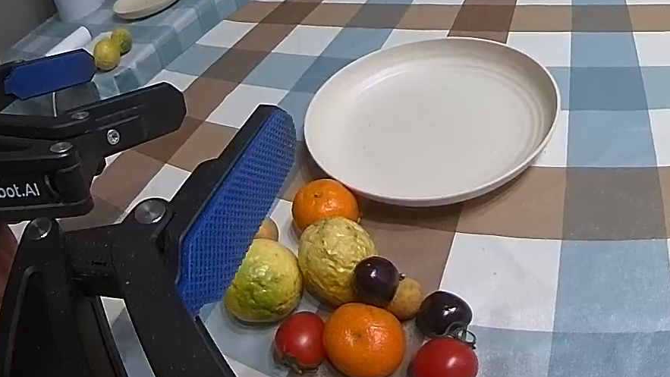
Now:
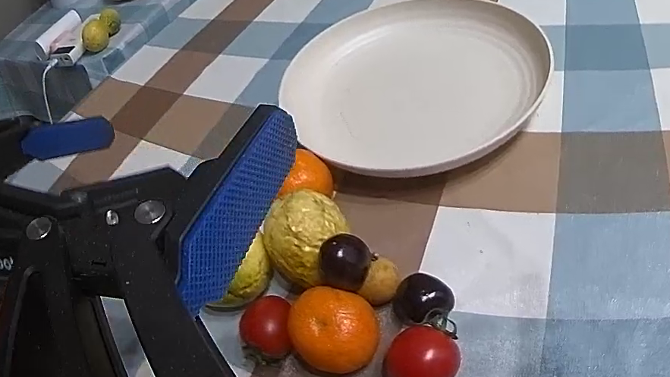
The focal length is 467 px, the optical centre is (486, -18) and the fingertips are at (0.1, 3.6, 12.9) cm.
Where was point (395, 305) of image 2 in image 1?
[418, 319]
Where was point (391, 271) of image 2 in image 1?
[416, 290]
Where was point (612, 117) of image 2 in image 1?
[613, 154]
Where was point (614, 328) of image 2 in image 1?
[613, 340]
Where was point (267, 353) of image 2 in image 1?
[302, 362]
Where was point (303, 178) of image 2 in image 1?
[333, 206]
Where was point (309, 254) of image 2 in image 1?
[343, 274]
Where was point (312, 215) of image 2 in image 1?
[346, 240]
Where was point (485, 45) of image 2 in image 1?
[496, 85]
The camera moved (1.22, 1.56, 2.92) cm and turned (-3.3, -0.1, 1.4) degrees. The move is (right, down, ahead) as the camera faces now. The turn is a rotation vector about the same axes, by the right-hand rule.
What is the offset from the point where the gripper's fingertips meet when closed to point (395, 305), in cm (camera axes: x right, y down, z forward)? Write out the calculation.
Same point in image 1: (418, 319)
Lens distortion: too large to triangulate
Depth by eye ≈ 18.1 cm
Right of the camera ≈ -4.4 cm
Down from the camera ≈ 15.5 cm
From the fingertips = (right, down, depth) − fingertips = (-4.4, 15.5, 18.1) − (0.1, 3.6, 12.9) = (-4.5, 11.9, 5.2) cm
Between the fingers? no
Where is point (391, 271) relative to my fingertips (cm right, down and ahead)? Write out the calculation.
Same point in image 1: (416, 290)
Lens distortion: too large to triangulate
Depth by eye ≈ 19.1 cm
Right of the camera ≈ -4.6 cm
Down from the camera ≈ 14.1 cm
From the fingertips = (right, down, depth) − fingertips = (-4.6, 14.1, 19.1) − (0.1, 3.6, 12.9) = (-4.7, 10.5, 6.2) cm
Between the fingers? no
